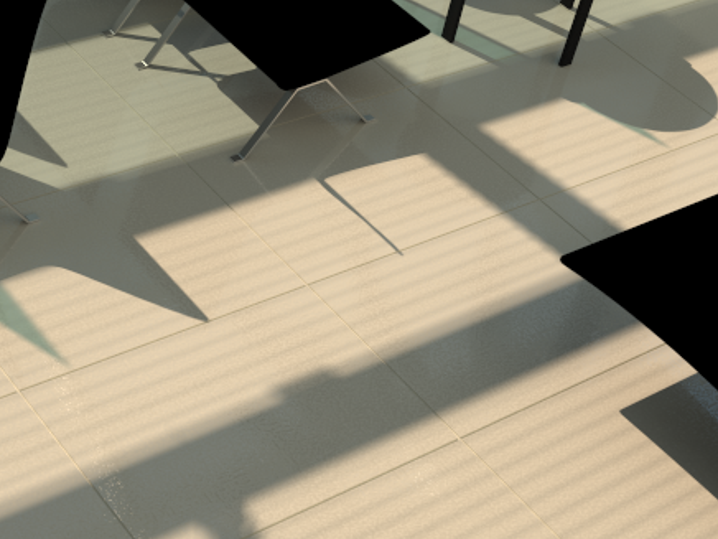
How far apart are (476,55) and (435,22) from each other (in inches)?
11.0

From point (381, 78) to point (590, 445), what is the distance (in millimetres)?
2093

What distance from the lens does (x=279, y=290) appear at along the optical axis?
4965mm

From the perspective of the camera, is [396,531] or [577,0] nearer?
[396,531]

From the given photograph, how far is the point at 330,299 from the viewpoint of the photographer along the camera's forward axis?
498 cm

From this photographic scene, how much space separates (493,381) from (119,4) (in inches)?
98.4

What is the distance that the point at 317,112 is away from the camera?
5840 mm

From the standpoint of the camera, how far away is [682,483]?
182 inches

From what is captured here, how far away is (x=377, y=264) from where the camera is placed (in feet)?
17.0

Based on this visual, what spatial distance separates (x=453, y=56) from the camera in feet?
20.9

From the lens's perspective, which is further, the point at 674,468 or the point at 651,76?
the point at 651,76

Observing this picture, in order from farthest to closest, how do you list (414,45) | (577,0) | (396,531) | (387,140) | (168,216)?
(577,0) > (414,45) > (387,140) > (168,216) > (396,531)

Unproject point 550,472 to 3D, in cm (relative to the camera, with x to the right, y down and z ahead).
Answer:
(60, 64, 454)

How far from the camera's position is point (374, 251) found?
5.23 metres

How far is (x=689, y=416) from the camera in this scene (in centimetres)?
488

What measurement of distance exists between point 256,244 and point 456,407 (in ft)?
3.20

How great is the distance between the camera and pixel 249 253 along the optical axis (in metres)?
5.09

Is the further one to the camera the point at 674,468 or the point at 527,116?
the point at 527,116

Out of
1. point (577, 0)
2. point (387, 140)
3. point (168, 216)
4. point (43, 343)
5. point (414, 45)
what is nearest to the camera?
point (43, 343)

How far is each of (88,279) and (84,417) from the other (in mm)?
649

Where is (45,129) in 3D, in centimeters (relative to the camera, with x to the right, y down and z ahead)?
(-118, -52, 541)

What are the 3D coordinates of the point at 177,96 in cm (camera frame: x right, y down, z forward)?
(-72, -68, 574)

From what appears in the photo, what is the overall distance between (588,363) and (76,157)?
1999mm
